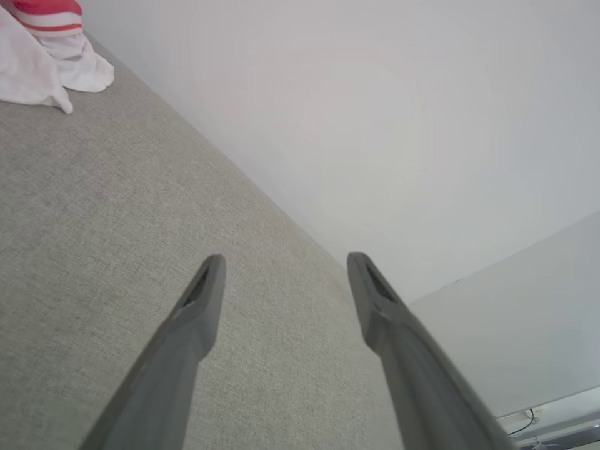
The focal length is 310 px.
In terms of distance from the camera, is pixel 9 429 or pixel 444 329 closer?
pixel 9 429

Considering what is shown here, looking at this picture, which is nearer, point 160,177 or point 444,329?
point 160,177

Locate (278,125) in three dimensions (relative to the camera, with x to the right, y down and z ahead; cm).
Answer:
(-3.8, -17.4, 52.7)

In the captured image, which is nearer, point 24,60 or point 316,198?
point 24,60

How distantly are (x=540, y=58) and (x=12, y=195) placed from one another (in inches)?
25.92

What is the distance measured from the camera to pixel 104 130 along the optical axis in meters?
0.25

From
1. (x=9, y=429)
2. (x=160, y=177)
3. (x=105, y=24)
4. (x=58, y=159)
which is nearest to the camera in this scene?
(x=9, y=429)

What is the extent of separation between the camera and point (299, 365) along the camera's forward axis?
10.50 inches

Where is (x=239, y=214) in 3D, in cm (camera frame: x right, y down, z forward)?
(-6.7, -1.2, 33.2)

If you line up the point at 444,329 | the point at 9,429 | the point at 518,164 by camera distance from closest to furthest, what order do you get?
1. the point at 9,429
2. the point at 518,164
3. the point at 444,329

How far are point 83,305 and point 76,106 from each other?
17.9 centimetres

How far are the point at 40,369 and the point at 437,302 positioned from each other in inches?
33.66

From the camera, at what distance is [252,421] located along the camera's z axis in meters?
0.21

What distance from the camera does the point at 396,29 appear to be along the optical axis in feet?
1.44

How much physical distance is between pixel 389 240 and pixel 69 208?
60.9cm

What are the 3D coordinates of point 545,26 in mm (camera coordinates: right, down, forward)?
(358, -290, 431)

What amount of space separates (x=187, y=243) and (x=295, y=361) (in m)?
0.14

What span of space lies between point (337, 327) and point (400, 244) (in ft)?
1.31

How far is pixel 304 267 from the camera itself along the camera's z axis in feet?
1.20

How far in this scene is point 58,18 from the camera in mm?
240

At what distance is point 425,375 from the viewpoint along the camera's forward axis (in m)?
0.06

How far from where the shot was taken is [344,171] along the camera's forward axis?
58.2 cm

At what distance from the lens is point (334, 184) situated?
599 mm
